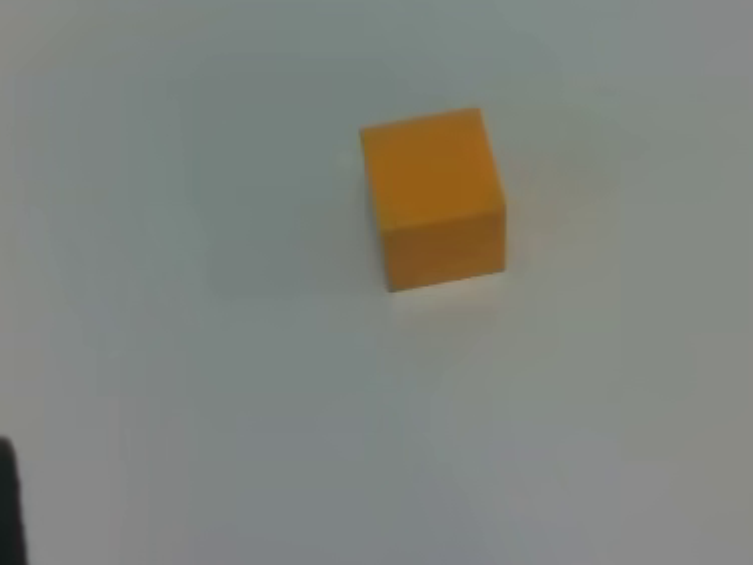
Figure out the length of the orange block. Roughly is fine. Say it as you would aloud. two inches
